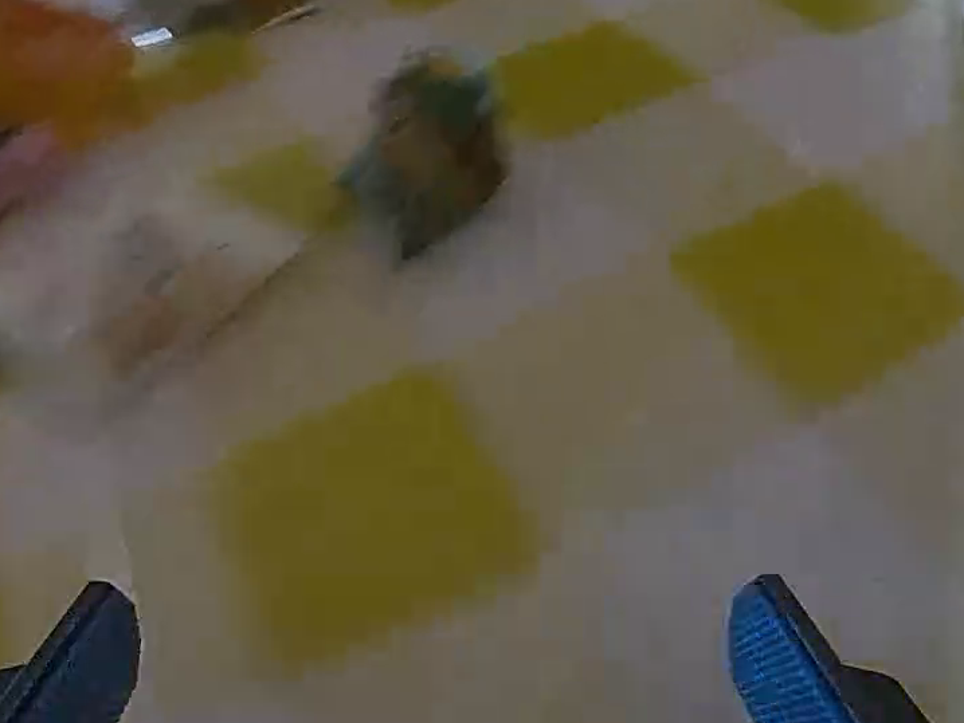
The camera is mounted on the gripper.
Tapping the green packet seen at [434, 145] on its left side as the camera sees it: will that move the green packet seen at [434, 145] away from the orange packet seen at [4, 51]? yes
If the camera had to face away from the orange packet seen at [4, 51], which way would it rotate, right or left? right
